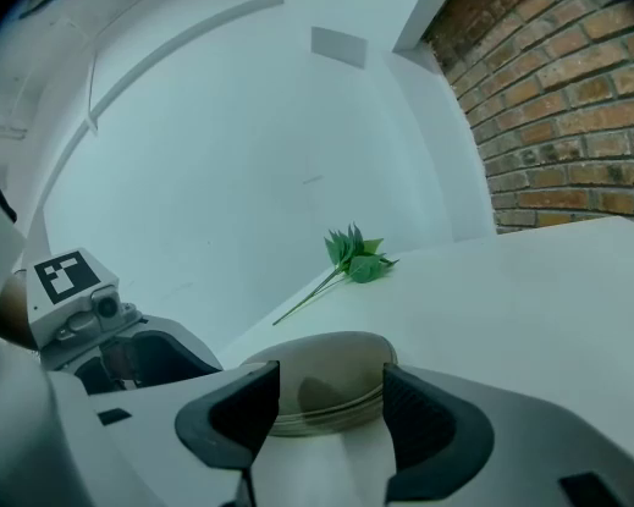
[request] The case near (326, 376) is how far from the camera? Answer in a sentence.
[reply] The picture puts the case near (326, 376) at a depth of 11.9cm.
[request] The surface at (304, 175) is how far from the camera? Answer in a sentence.
[reply] The picture puts the surface at (304, 175) at a depth of 66.1cm.
[request] The surface at (458, 258) is how far from the camera? Answer in a sentence.
[reply] The picture puts the surface at (458, 258) at a depth of 29.5cm.
[request] The surface at (382, 219) is how far from the camera? Answer in a sentence.
[reply] The picture puts the surface at (382, 219) at a depth of 67.7cm.
